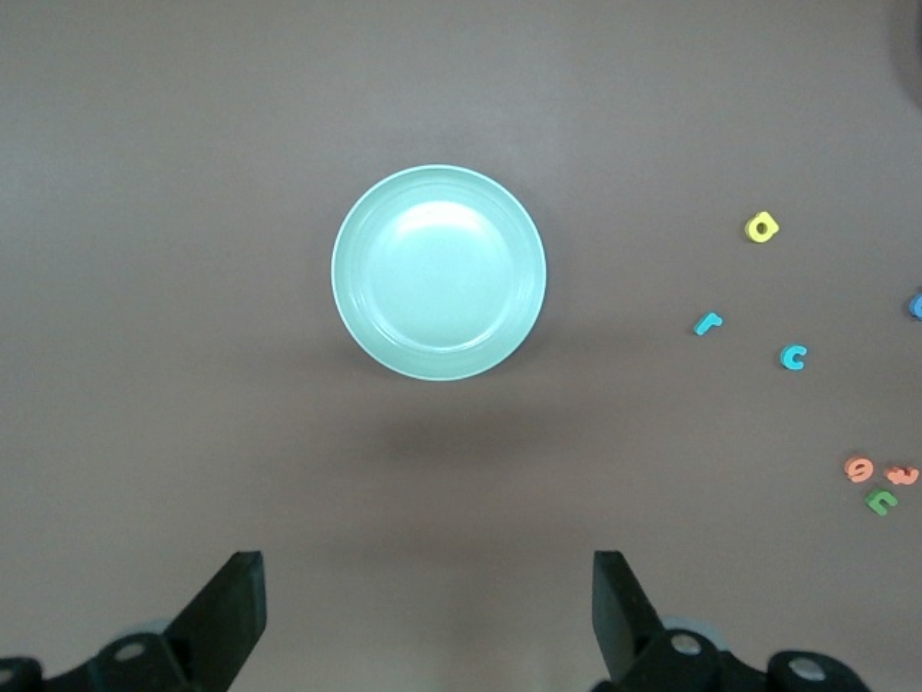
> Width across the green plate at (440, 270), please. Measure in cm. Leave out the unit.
19.6
